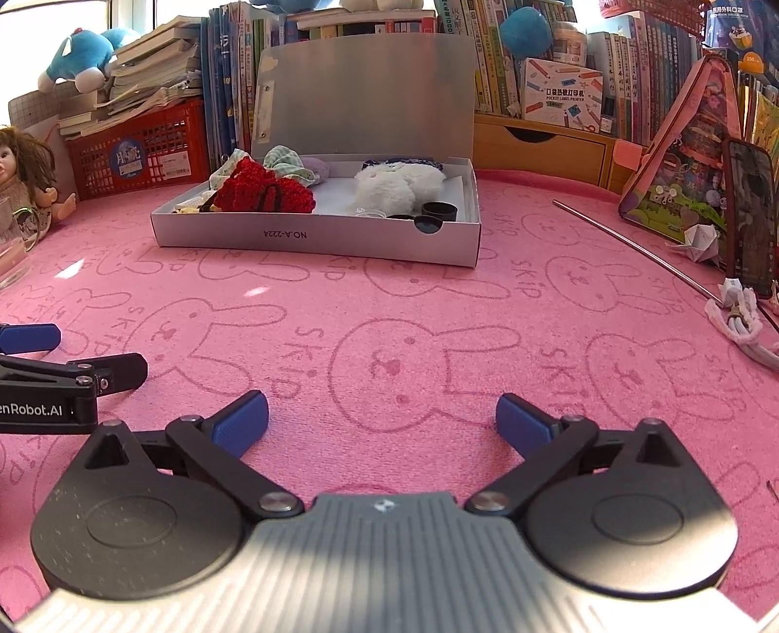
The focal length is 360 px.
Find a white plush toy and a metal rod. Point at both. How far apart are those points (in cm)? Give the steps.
White plush toy: pixel (390, 187), depth ≈ 32.4 cm
Metal rod: pixel (694, 284), depth ≈ 24.6 cm
Difference in the image plane ≈ 29.7 cm
Depth difference = 32.4 - 24.6 = 7.8 cm
Distance = sqrt(difference in the image plane^2 + depth difference^2) = sqrt(29.7^2 + 7.8^2) = 30.7 cm
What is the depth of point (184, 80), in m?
0.404
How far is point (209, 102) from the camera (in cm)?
45.4
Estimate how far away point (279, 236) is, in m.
0.274
